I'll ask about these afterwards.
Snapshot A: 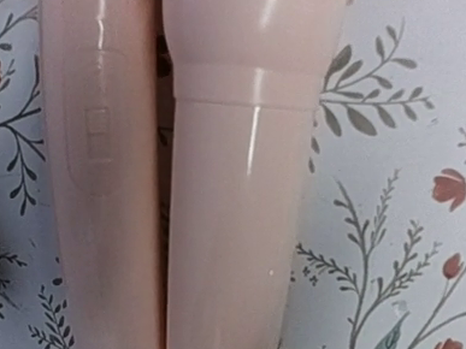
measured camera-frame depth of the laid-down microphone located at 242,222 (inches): 3.7
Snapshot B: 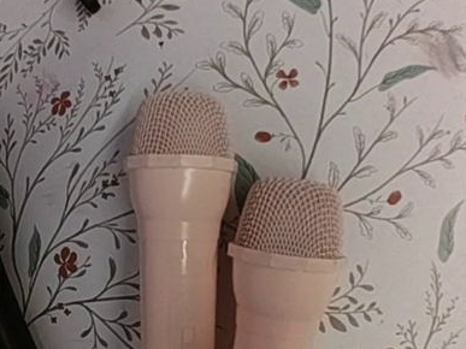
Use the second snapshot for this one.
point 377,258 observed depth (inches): 7.4
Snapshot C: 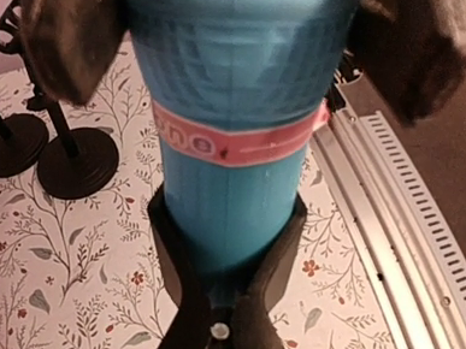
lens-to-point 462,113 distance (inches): 22.6
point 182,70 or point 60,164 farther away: point 60,164
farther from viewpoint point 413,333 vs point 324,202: point 324,202
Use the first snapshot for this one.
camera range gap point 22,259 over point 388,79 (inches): 1.7
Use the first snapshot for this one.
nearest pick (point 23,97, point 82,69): point 82,69
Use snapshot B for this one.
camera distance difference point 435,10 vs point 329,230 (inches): 1.9
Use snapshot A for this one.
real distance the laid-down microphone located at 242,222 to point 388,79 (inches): 2.4
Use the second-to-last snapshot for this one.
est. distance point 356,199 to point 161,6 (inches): 5.9
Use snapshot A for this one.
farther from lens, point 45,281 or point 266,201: point 45,281
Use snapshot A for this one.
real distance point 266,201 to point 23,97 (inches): 4.4
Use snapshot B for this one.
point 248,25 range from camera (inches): 8.4
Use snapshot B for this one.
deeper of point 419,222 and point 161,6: point 161,6
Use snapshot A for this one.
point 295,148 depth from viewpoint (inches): 3.7
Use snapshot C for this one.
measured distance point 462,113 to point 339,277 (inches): 14.1
